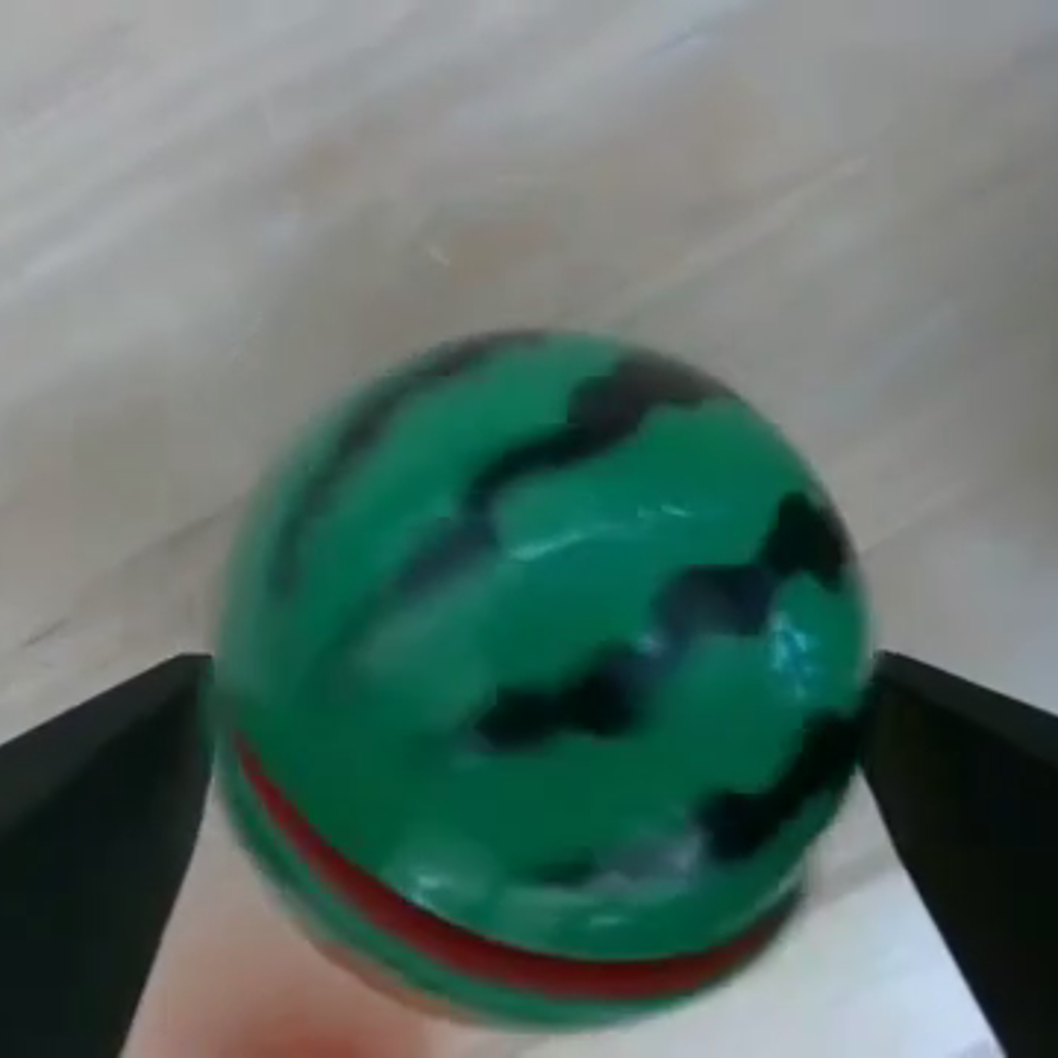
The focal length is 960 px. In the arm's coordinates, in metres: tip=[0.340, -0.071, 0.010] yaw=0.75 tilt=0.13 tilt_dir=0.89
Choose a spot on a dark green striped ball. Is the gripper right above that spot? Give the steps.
Dark green striped ball: at (539, 659)
Where the gripper would land: (545, 703)
Gap right in the picture ≈ -0.006 m
Gap up in the picture ≈ 0.018 m
Picture right, in the arm's axes = (cos(yaw), sin(yaw)) = (cos(0.75), sin(0.75)) = (0.732, 0.682)
Picture up, in the arm's axes = (-sin(yaw), cos(yaw)) = (-0.682, 0.732)
Move = gap right × picture right + gap up × picture up = -0.006 × (0.732, 0.682) + 0.018 × (-0.682, 0.732) = (-0.017, 0.009) m
Target = tip + move = (0.340, -0.071) + (-0.017, 0.009) = (0.323, -0.062) m
Length of the move = √((-0.017)² + 0.009²) = 0.019 m
Lined up (within 0.02 m)? 0.019 < 0.02, so yes
